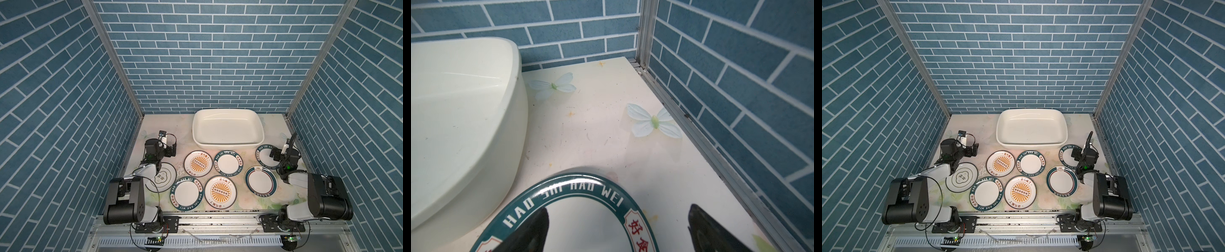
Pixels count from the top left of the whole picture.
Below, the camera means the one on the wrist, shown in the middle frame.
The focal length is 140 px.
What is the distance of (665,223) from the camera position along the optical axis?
0.167 meters

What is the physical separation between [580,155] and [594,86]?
0.570 feet

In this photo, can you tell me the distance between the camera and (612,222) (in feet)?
0.544

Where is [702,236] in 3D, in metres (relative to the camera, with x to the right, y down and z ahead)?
(0.049, 0.055, 0.078)

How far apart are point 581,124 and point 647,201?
0.519 ft

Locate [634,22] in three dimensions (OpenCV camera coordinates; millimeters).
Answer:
(59, -278, 395)

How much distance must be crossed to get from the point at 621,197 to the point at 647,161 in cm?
6.8

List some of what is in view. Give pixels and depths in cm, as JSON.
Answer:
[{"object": "teal-lettered plate", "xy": [580, 185], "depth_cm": 18.0}]

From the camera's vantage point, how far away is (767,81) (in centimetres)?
18.8

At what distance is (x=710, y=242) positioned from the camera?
7.2 centimetres

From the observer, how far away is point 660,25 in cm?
36.5

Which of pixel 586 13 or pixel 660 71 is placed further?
pixel 660 71

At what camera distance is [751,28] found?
19.3 centimetres

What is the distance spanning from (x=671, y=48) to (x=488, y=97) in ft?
1.384

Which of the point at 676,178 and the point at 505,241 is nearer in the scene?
the point at 505,241

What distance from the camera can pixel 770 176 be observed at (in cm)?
20.8

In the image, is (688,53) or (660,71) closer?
(688,53)

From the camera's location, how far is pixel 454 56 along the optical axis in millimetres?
272
